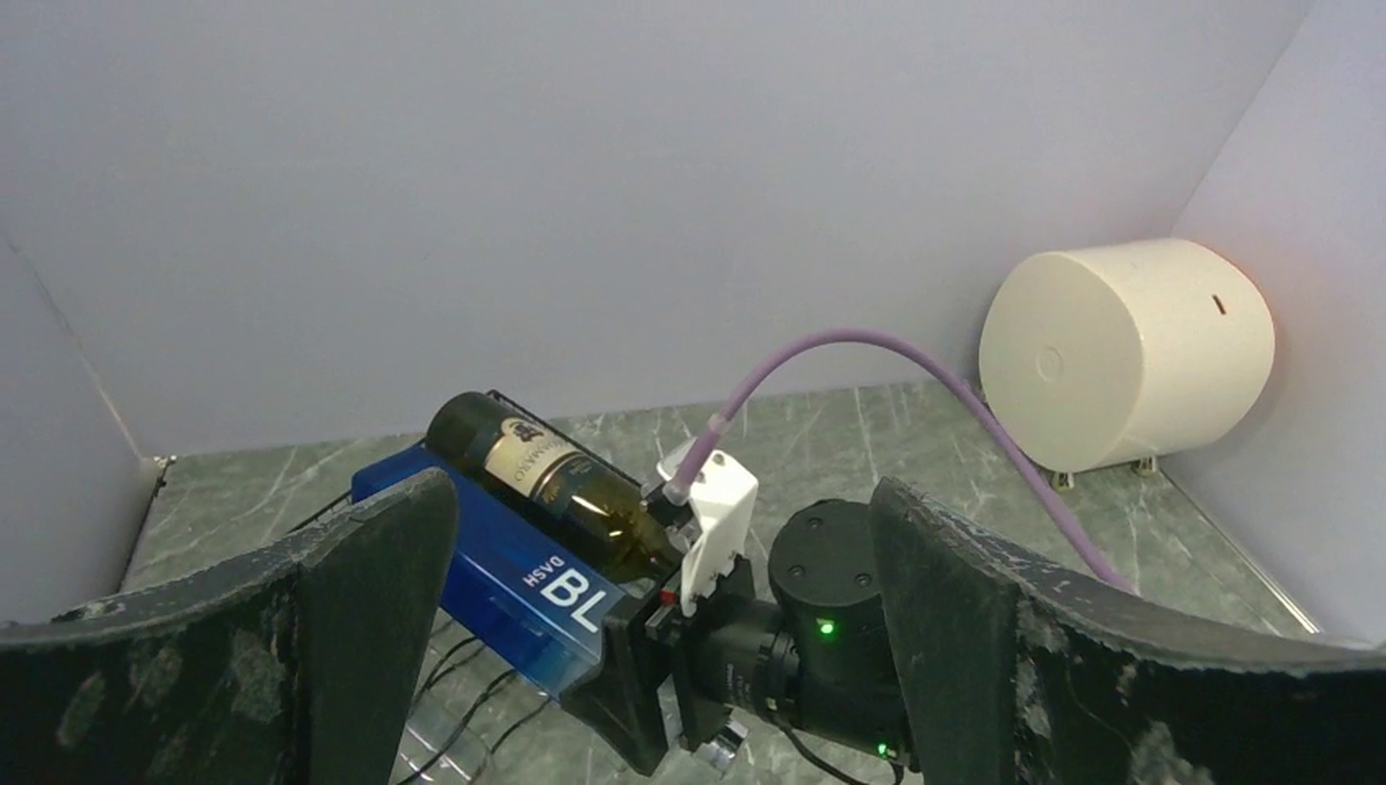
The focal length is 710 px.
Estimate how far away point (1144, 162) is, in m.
0.791
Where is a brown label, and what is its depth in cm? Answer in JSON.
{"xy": [532, 448], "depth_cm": 54.5}
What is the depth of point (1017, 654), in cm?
8.6
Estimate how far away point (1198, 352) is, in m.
0.673
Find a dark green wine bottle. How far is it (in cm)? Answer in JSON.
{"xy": [574, 497], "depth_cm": 51.9}
